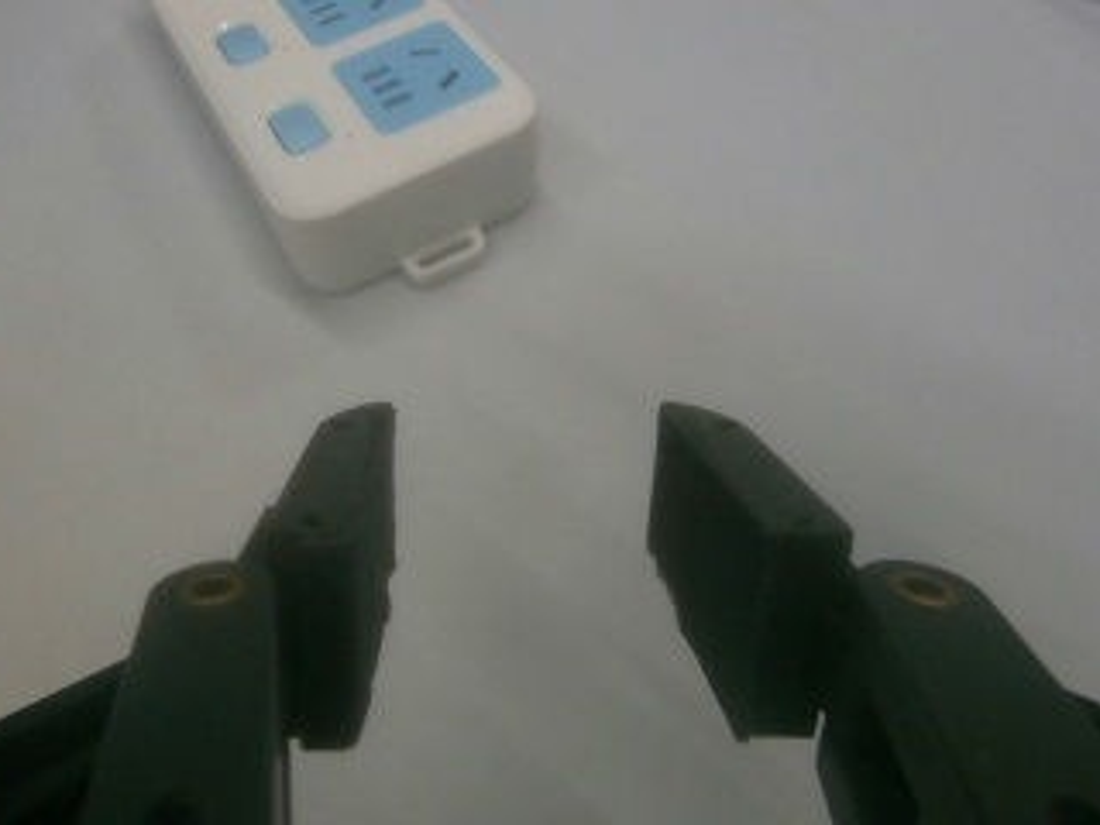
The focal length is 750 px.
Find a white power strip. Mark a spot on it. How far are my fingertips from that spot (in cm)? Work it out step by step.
Where the fingertips would meet: pixel (518, 455), depth ~ 11.2 cm
White power strip: pixel (372, 108), depth ~ 18.6 cm
Forward = object depth - fingertip depth = 18.6 - 11.2 = 7.4 cm
Right of the fingertips ~ -3.0 cm
Down from the fingertips ~ -8.2 cm
Straight-line distance = sqrt(forward**2 + right**2 + down**2) = sqrt(7.4**2 + (-3.0)**2 + (-8.2)**2) = 11.4 cm
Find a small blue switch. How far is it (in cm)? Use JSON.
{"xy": [297, 125], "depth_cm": 18.5}
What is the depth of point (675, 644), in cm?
14.5
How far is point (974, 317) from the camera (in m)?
0.175
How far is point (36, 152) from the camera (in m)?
0.238
